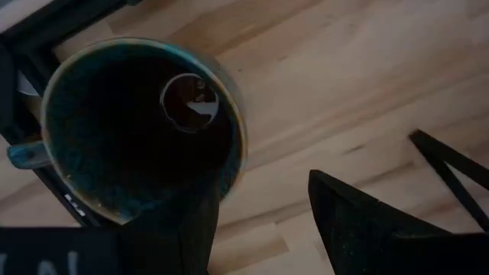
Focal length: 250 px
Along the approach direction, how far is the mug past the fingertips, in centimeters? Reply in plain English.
Approx. 8.5cm.
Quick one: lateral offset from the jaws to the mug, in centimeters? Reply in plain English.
Estimate: 9.1cm to the left.
